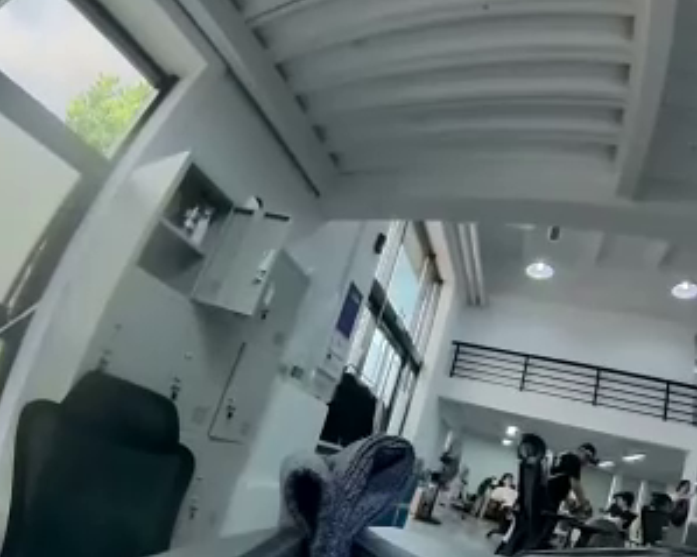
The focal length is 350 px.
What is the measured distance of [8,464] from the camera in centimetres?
83.9

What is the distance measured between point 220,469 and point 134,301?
2.773 ft

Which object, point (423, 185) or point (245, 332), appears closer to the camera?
point (245, 332)

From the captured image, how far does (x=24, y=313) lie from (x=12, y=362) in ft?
0.75

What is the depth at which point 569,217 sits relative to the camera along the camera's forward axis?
198.9cm

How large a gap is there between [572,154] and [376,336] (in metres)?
3.27

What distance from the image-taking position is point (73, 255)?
4.237ft

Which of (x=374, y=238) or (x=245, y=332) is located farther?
(x=374, y=238)

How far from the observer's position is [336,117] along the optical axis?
2.34 metres

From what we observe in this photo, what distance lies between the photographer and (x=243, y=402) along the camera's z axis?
1476 millimetres

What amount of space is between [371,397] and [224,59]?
10.147ft

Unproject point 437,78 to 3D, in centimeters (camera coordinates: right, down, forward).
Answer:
(48.5, -111.1, 188.9)

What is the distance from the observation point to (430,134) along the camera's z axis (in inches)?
88.10

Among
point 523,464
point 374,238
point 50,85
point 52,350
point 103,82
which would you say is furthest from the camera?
point 374,238

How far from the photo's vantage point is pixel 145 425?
88.8cm

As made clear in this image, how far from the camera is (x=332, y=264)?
117.94 inches

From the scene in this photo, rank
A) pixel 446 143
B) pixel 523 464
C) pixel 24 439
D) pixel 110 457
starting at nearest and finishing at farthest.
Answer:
pixel 24 439
pixel 110 457
pixel 523 464
pixel 446 143

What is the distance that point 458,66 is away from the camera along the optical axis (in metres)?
1.77

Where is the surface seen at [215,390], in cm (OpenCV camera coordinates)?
(-54.4, 44.5, 133.2)

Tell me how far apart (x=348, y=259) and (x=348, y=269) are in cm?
8.5

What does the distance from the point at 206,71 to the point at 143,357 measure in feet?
5.03

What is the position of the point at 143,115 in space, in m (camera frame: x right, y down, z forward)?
(-1.056, -0.910, 1.701)

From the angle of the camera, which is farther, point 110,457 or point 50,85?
point 50,85
